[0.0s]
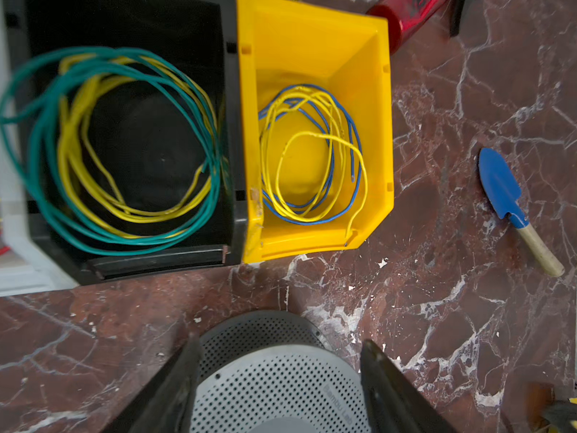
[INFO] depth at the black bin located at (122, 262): 0.17 metres
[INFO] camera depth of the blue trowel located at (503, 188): 0.35 metres
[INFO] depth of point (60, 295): 0.20 metres
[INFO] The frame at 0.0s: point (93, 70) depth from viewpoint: 0.13 metres
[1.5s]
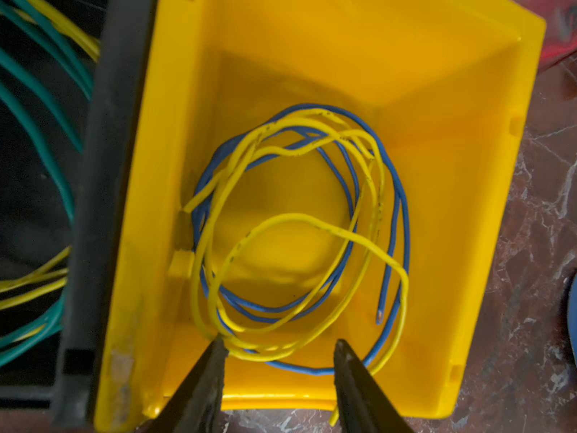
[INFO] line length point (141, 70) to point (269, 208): 0.09 metres
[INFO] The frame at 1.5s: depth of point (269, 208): 0.14 metres
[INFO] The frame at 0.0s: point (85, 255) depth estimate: 0.16 metres
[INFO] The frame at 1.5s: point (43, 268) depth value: 0.10 metres
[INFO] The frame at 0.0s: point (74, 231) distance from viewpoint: 0.14 metres
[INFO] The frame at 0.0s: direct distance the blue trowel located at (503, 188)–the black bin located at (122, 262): 0.47 metres
